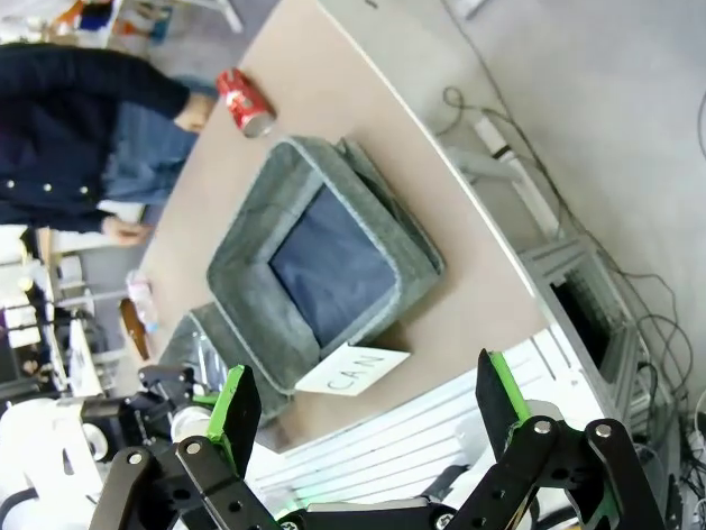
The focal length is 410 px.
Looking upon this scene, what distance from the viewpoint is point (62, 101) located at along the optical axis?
663 mm

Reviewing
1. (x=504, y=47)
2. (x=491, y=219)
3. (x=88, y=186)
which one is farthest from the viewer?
(x=504, y=47)

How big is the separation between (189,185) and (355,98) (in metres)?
0.455

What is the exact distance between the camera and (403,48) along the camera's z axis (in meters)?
1.364

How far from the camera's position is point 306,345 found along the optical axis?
23.39 inches

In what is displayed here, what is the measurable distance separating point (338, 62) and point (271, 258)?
310 millimetres

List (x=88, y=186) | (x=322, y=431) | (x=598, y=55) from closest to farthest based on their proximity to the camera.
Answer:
(x=322, y=431)
(x=88, y=186)
(x=598, y=55)

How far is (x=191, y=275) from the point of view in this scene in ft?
2.740

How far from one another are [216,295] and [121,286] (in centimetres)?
359.4

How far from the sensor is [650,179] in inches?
35.33

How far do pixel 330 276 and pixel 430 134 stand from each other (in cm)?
23.4

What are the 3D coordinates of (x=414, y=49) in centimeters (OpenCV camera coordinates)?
(22.4, -78.3, 133.7)

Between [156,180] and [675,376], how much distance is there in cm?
154.6

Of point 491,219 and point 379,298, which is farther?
point 379,298

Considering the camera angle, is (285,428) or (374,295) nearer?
(374,295)

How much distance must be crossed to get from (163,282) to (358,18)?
50.19 inches

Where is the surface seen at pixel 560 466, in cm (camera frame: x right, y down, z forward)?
(5.4, 5.2, 8.7)

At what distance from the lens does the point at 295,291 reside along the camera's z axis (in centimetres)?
60.7

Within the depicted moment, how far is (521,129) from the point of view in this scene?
112.9 centimetres

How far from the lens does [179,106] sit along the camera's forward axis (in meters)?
0.824

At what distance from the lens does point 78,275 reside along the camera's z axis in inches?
165.26

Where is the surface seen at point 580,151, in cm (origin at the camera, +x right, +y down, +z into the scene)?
(65.7, -33.2, 102.2)
